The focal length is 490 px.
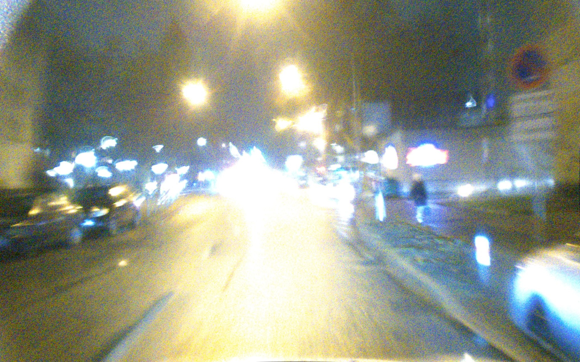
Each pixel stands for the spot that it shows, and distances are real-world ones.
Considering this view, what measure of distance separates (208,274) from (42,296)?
7.85ft

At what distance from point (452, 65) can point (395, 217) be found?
1031 centimetres

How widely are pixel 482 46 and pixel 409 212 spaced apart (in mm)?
9978

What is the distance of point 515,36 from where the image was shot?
5.93 metres

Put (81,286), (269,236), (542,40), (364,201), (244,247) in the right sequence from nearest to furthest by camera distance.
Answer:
(542,40) → (81,286) → (244,247) → (269,236) → (364,201)

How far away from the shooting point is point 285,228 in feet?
48.5

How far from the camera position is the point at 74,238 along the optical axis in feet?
41.3

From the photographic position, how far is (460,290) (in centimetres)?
626

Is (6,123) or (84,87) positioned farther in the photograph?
(84,87)

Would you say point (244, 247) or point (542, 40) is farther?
point (244, 247)

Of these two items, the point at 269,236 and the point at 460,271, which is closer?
the point at 460,271

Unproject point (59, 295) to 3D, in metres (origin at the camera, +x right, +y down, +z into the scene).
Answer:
(-3.07, 1.46, 6.35)

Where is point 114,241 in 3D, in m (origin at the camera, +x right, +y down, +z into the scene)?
(-4.69, 1.57, 12.65)

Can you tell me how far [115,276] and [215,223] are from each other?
8.56m

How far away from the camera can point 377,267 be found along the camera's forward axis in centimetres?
833

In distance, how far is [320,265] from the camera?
874 cm

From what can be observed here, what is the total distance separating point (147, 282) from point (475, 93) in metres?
5.28

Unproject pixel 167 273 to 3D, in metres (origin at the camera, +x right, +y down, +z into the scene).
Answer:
(-2.05, 1.46, 7.84)

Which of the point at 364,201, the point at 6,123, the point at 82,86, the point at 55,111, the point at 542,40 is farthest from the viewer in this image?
the point at 55,111

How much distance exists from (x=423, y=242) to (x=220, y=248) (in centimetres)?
450

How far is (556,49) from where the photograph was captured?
245 inches

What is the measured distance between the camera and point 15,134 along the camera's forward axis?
38319 millimetres

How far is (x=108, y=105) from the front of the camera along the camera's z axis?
162 ft
